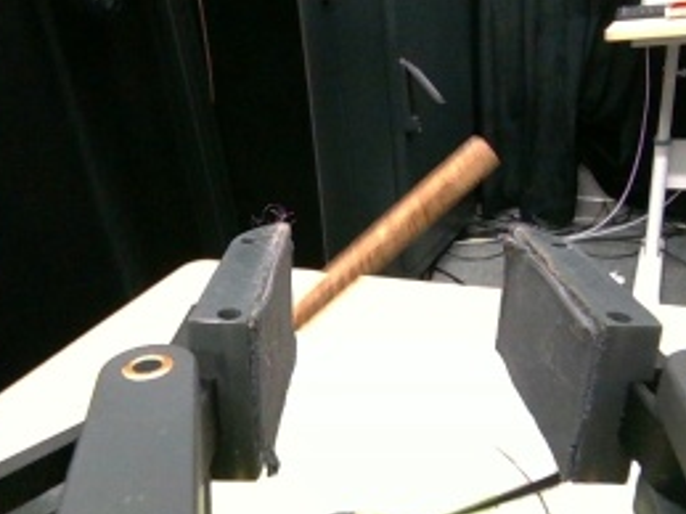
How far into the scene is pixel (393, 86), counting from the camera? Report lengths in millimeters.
1454

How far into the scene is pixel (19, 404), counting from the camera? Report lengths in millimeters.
481

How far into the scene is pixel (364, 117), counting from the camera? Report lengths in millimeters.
1526

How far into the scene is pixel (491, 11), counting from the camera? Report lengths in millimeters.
1873

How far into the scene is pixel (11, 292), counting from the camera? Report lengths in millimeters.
1149

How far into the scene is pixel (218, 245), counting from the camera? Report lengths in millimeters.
1560

